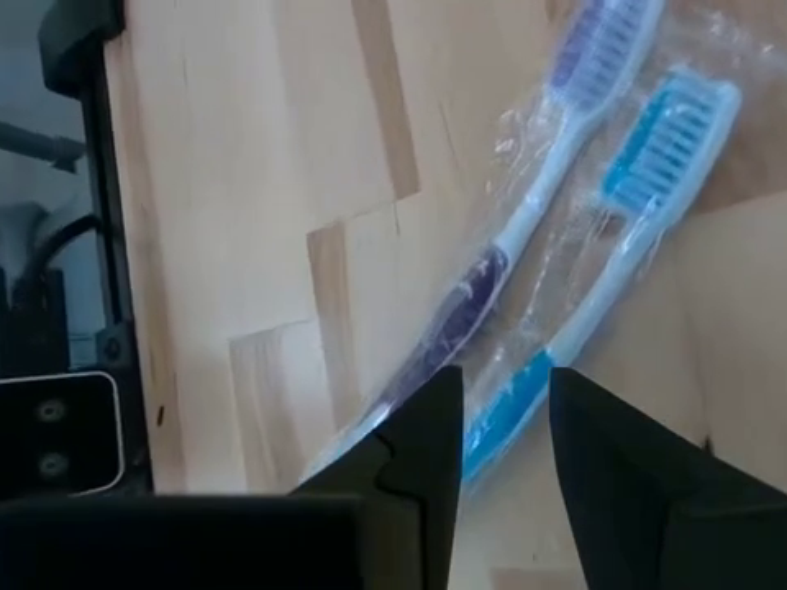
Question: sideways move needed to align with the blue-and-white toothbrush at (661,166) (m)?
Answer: 0.031m right

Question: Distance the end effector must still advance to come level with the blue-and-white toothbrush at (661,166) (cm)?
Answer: about 1.4cm

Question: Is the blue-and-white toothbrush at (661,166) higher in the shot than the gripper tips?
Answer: yes

